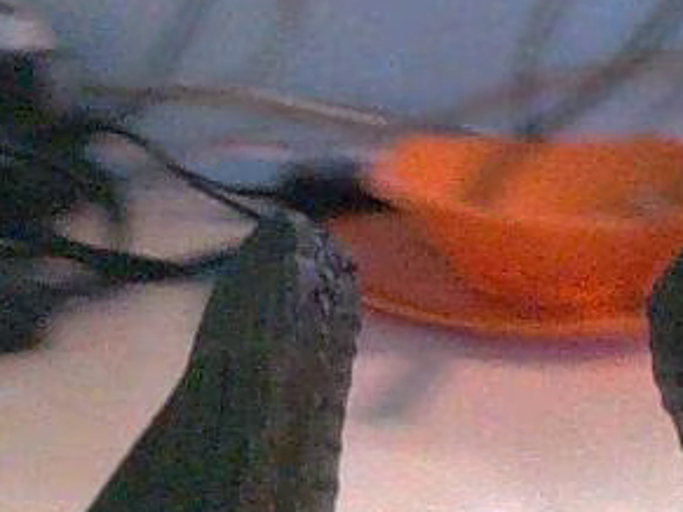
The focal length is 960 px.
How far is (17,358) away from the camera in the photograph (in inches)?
16.98

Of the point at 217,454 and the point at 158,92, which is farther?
the point at 158,92

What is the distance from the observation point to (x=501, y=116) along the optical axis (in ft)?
2.014

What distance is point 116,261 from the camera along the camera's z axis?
0.511 meters

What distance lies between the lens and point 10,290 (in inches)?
17.42

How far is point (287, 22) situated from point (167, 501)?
0.596 meters

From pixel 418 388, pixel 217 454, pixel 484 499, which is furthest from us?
pixel 418 388

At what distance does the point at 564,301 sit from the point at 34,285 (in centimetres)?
24.2

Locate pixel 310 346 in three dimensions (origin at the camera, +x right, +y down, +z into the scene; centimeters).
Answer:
(-0.3, 0.8, 8.5)

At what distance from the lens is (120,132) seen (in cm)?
65.6

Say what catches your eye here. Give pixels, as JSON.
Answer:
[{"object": "bowl", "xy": [557, 212]}]

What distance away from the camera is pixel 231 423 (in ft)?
0.231

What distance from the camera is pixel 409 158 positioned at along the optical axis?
20.15 inches

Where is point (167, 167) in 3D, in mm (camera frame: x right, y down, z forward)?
(-114, -57, 649)

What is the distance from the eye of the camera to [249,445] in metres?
0.068

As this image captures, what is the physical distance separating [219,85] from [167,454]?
606 millimetres

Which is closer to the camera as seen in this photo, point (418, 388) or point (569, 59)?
point (418, 388)

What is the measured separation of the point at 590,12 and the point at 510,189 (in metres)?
0.145
